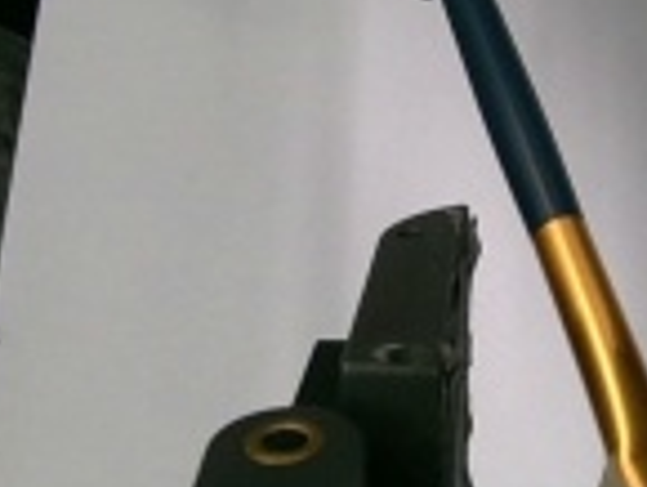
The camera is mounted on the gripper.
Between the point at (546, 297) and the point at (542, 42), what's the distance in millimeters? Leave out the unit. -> 67
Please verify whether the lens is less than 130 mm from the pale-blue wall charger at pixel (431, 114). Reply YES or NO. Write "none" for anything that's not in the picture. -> none
